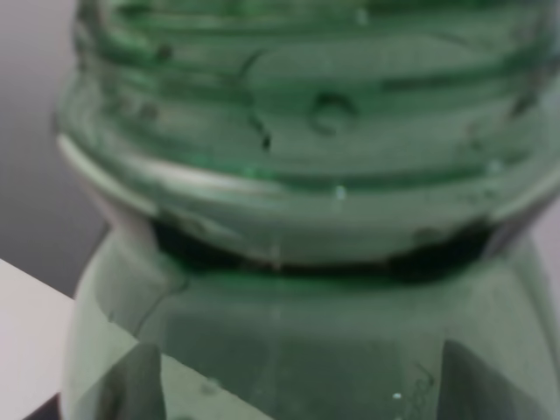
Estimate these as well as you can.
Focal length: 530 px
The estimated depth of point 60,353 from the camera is 355 mm.
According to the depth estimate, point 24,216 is 472 mm from the camera.
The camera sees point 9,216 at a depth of 475 mm.
